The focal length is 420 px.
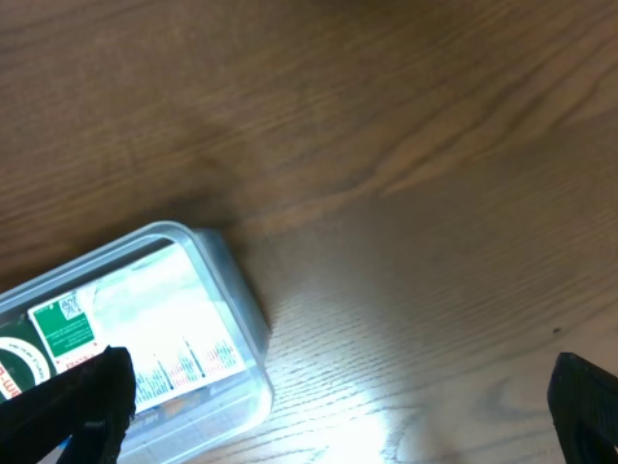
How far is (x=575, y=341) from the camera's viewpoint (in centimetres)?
33.4

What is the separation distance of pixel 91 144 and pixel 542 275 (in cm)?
37.2

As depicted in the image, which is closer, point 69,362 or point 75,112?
point 69,362

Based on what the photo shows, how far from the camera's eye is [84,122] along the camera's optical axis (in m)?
0.333

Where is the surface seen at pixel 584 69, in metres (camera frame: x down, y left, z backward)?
(-0.127, -0.215, -0.309)

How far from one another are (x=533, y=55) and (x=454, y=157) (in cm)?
9.9

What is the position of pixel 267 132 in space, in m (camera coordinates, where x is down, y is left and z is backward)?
(-0.076, 0.031, -0.327)

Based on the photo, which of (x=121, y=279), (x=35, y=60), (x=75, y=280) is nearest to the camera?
(x=121, y=279)

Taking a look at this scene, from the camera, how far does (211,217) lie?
33.7cm

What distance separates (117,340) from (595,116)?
38.9 cm

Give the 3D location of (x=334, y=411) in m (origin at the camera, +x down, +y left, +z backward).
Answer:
(0.150, -0.022, -0.351)

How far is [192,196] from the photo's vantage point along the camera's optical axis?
0.336 m

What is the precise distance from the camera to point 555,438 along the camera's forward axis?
1.132ft

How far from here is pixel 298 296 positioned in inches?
13.41

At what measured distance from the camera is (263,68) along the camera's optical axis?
322mm

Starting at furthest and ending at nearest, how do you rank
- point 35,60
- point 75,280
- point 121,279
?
point 35,60, point 75,280, point 121,279

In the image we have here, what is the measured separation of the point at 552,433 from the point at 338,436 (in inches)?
7.25

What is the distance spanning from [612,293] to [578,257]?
44 millimetres

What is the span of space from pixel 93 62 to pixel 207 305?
0.672 ft

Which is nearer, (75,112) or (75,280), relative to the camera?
(75,280)

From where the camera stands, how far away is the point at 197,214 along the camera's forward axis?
337 millimetres

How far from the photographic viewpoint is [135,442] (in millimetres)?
337
